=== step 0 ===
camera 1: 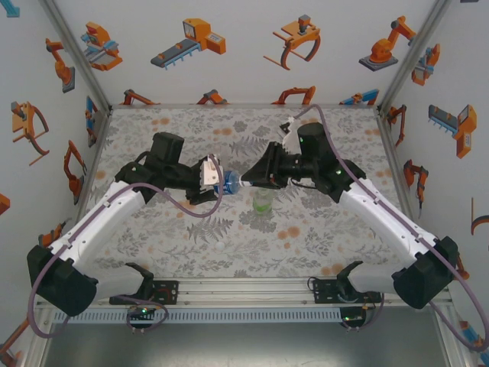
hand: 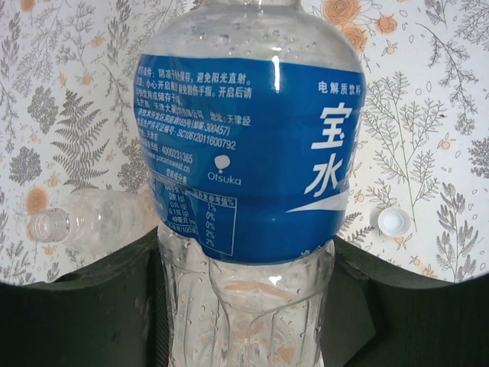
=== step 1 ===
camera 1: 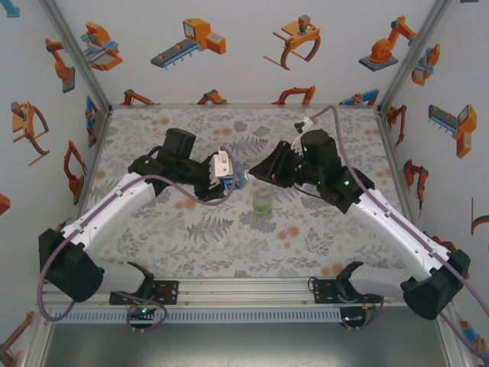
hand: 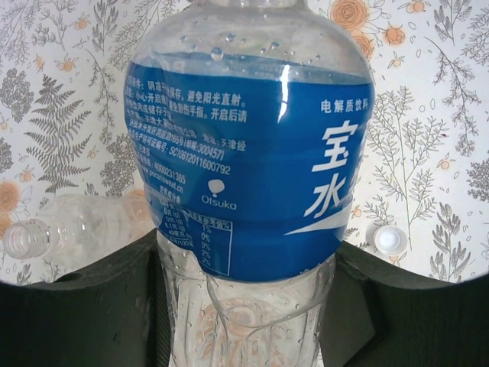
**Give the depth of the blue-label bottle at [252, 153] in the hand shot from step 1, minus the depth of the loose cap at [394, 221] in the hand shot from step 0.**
-25.6 cm

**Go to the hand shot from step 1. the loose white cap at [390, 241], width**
3.4 cm

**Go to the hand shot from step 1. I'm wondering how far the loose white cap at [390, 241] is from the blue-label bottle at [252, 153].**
30.3 cm

